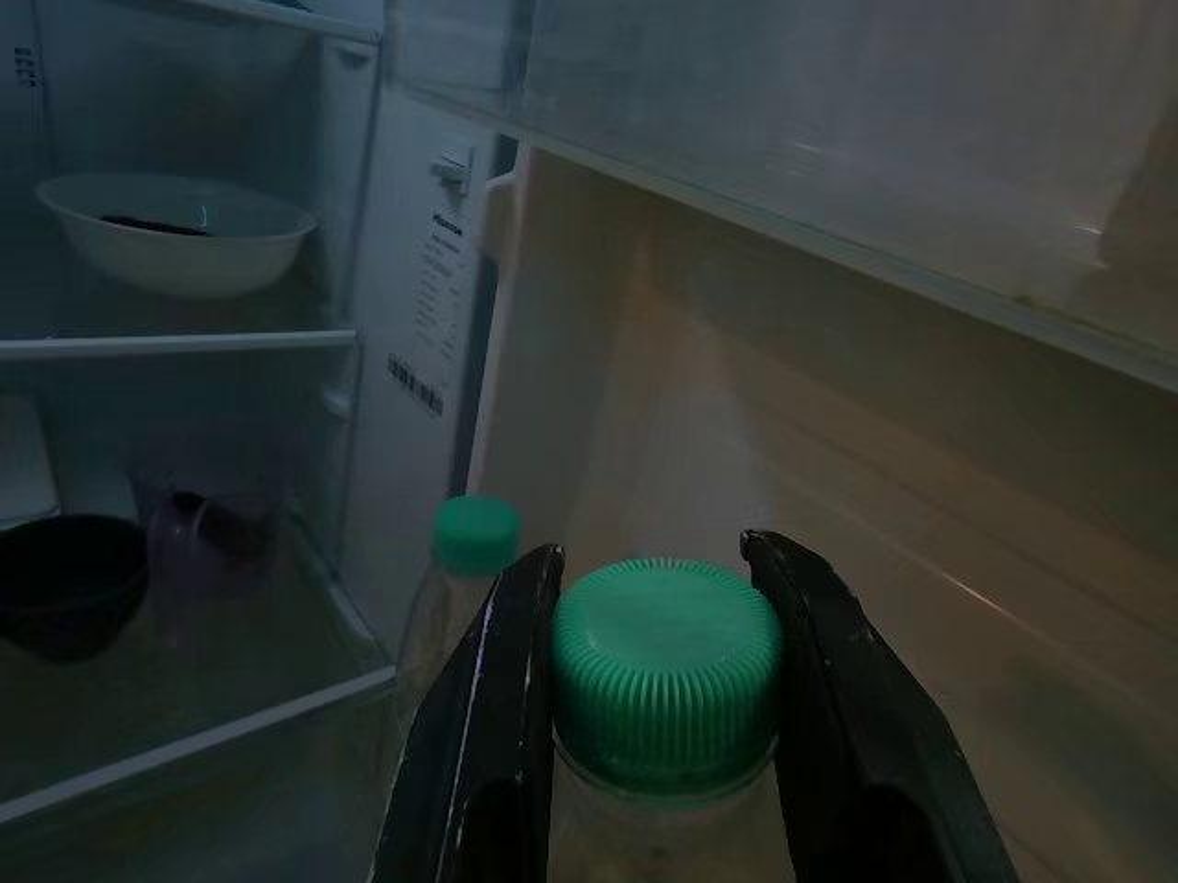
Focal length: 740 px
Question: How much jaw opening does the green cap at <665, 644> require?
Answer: 2.4 centimetres

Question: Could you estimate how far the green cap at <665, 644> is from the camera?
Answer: 8.1 centimetres

